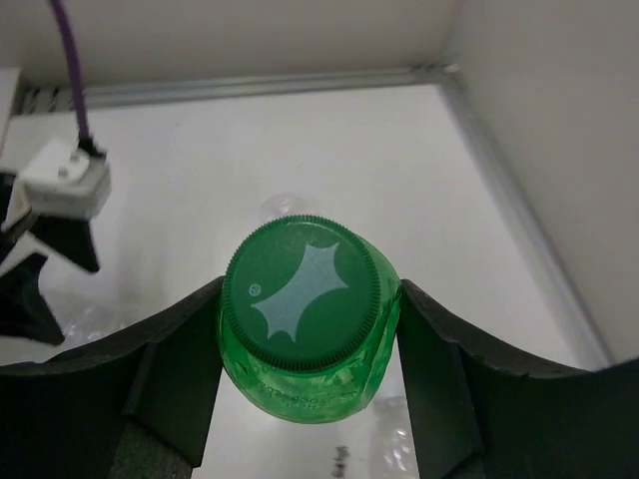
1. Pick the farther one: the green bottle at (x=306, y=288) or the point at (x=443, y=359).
green bottle at (x=306, y=288)
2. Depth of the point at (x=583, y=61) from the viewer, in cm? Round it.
48
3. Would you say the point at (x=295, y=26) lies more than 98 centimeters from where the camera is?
no
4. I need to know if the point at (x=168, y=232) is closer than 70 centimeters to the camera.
yes
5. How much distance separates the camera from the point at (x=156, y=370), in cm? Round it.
8
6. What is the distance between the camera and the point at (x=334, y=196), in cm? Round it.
57
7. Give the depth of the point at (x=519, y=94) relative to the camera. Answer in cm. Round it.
60
